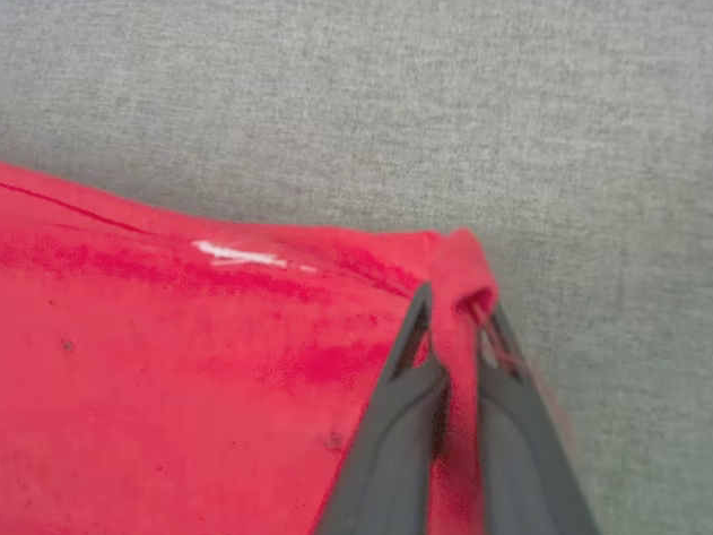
**Any idea how far point 518,170 is from the shirt at 66,372?**
14 cm.

**What is the Euclidean distance between point 612,299 and point 387,122?**
8 cm.

**how far is it point 461,238 to point 267,191**
6 cm.

**What's the z-distance of the shirt at 66,372 from the camera?**
17 cm.

